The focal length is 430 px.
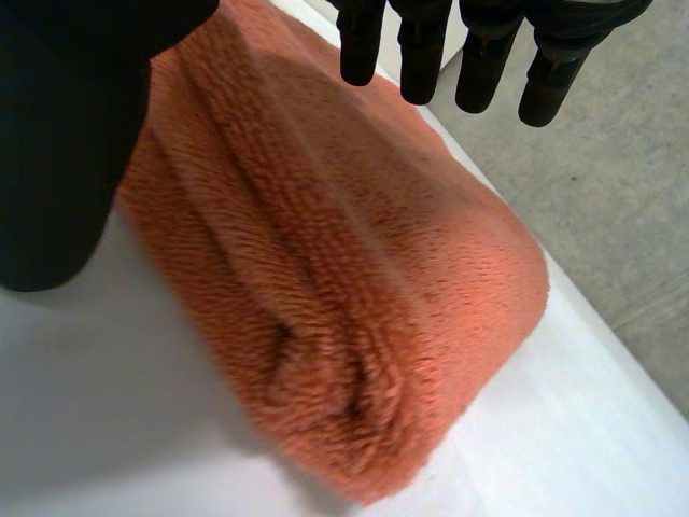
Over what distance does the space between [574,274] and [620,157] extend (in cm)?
18.2

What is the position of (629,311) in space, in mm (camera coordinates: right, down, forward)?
(396, 78, 577)

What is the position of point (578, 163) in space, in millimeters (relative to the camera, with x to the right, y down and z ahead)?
(370, -143, 655)

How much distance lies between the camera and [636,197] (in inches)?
23.41

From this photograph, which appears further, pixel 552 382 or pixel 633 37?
pixel 633 37

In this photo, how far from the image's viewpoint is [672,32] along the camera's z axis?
23.62 inches

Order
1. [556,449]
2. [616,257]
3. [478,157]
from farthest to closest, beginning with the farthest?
[478,157] > [616,257] > [556,449]

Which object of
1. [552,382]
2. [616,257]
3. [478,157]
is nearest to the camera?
[552,382]

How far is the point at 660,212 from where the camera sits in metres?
0.57

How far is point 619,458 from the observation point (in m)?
0.25

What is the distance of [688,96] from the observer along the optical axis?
1.884 ft

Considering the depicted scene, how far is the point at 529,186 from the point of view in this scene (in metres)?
0.70

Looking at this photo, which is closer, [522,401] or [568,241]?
[522,401]

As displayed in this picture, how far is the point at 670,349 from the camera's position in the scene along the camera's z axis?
0.54m

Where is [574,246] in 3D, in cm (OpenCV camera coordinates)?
(35.5, -1.3, 64.0)

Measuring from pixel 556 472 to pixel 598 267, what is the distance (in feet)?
1.67

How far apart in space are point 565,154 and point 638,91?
12.6cm

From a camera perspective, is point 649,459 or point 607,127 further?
point 607,127

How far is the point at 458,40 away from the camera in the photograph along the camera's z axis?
0.81 metres

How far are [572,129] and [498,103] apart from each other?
14.6cm

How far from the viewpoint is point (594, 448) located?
23.7 cm

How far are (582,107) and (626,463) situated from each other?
1.930ft

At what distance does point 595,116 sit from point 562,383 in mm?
545
